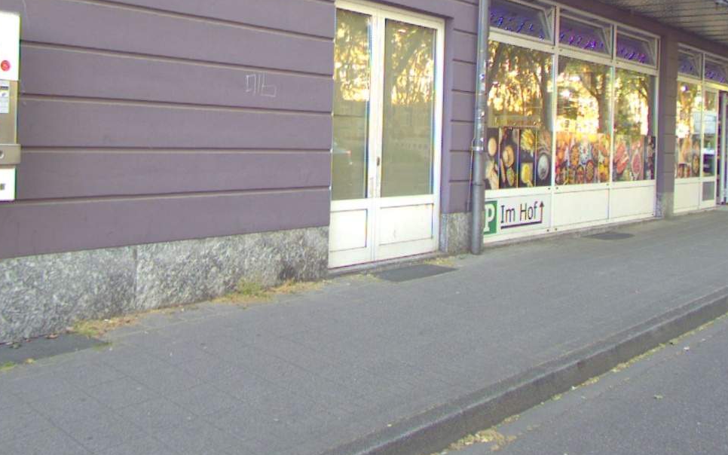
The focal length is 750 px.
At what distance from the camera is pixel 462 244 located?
840 cm

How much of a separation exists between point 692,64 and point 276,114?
13379 millimetres

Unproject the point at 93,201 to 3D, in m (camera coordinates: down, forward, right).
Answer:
(-0.15, 4.68, -1.76)

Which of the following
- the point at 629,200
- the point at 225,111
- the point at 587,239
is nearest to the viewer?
the point at 225,111

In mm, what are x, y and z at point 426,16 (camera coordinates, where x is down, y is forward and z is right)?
(-2085, 7717, 642)

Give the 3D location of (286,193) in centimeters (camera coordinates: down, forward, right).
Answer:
(-26, 614, -64)

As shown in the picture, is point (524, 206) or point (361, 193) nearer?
point (361, 193)

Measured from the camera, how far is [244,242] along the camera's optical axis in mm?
5838

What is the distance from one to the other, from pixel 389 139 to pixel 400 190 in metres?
0.53

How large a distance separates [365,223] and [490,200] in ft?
7.82

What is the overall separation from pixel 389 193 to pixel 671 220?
7.09 meters

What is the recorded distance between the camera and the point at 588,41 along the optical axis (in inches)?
513

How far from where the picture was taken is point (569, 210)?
10.8 metres

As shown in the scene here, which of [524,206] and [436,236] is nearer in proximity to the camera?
[436,236]

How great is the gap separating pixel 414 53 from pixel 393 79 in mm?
443

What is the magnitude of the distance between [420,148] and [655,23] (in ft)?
21.5

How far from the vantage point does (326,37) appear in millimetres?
6352

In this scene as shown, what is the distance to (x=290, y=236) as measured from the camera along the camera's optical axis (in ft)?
20.4

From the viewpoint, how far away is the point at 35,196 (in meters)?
4.36

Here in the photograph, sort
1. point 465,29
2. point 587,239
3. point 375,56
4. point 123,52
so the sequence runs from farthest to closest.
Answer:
point 587,239, point 465,29, point 375,56, point 123,52

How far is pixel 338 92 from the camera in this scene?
683 cm

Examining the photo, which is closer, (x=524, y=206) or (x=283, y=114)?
(x=283, y=114)

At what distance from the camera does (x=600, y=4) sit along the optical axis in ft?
35.4
